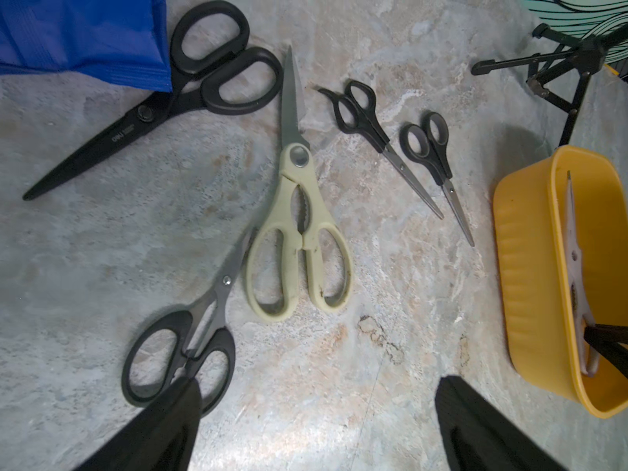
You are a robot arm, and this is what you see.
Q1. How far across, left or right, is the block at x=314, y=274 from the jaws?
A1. not in view

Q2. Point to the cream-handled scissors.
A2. x=296, y=244

